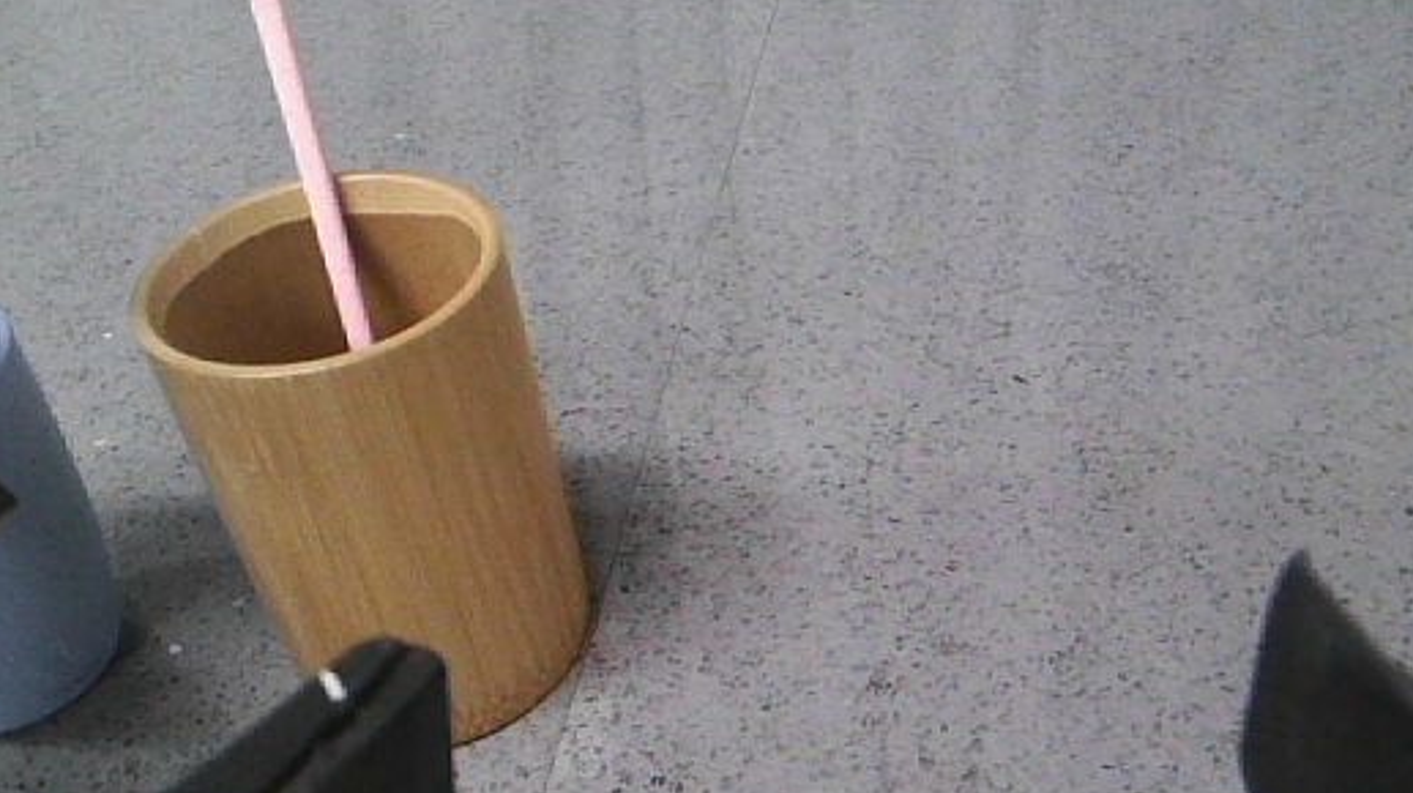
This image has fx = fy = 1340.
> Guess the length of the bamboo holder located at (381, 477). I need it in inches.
Approximately 5.9 in.
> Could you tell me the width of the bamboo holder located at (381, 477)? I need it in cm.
About 7.7 cm.
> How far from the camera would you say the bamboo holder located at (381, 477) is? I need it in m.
I'd estimate 0.300 m.
